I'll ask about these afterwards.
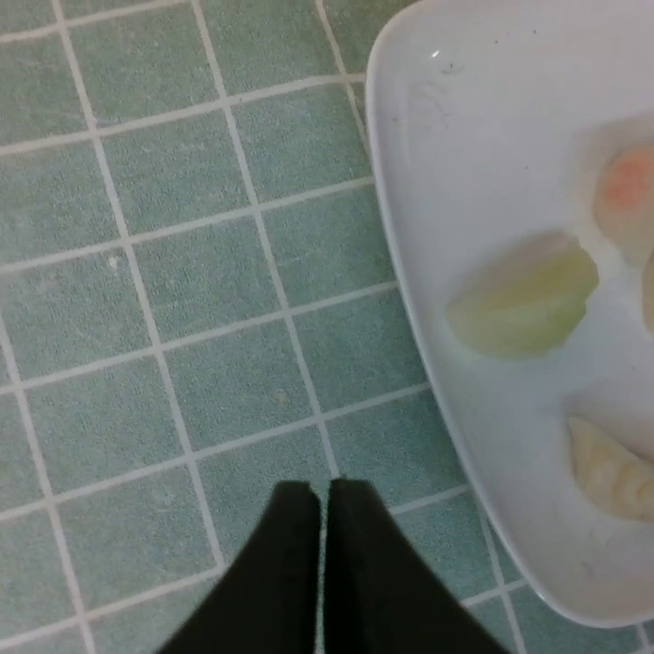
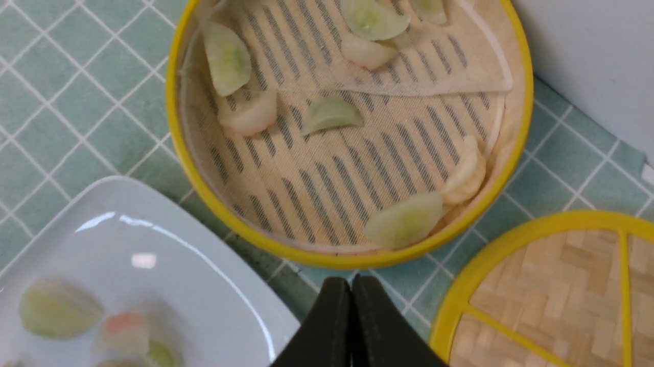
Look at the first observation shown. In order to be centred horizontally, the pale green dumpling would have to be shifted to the left.
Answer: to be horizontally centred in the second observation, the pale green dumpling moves right.
